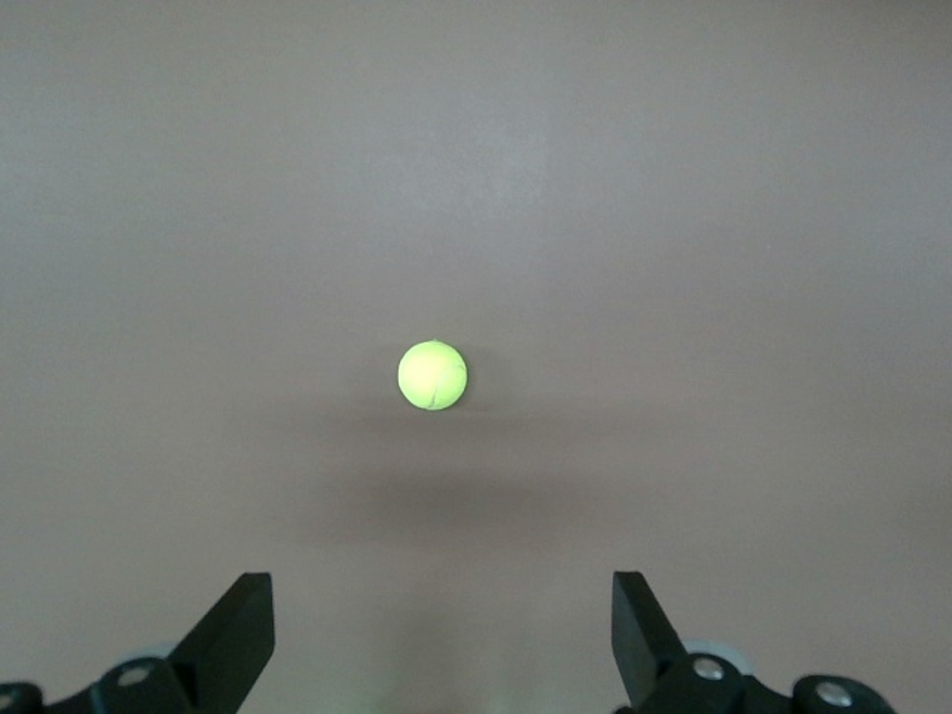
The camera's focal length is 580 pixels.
Prompt: How wide must the gripper open to fit around the tennis ball in cm? Roughly is fine. Say it as you would aloud.
Response: Six centimetres.

